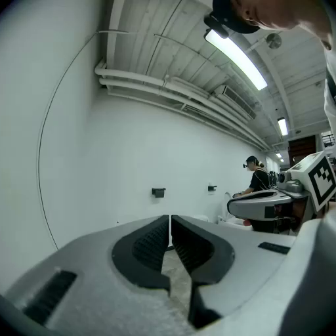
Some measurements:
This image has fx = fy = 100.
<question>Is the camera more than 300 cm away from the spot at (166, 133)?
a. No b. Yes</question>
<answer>a</answer>
